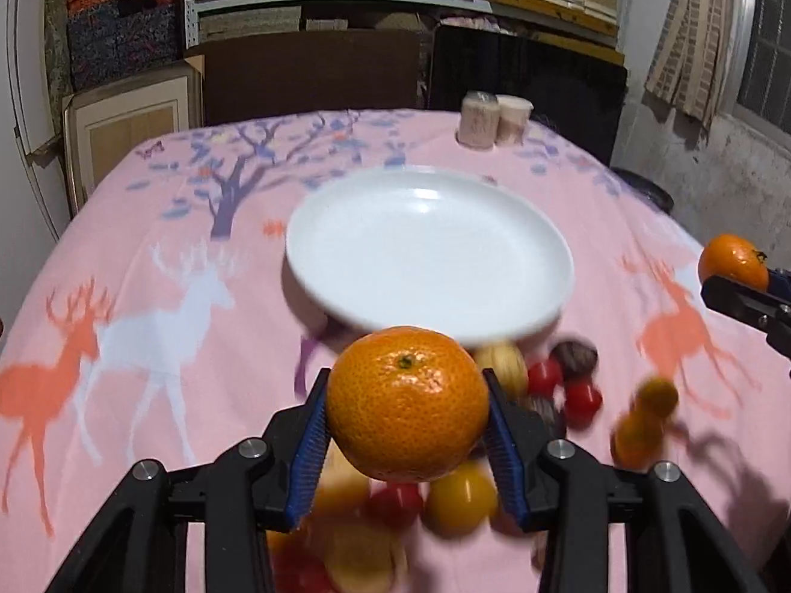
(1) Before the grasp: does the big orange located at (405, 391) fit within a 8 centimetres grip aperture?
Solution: Yes
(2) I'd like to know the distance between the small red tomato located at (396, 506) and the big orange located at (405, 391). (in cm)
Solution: About 11.3 centimetres
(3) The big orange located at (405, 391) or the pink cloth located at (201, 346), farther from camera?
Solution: The pink cloth
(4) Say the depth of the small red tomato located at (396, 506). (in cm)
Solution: About 16.3 centimetres
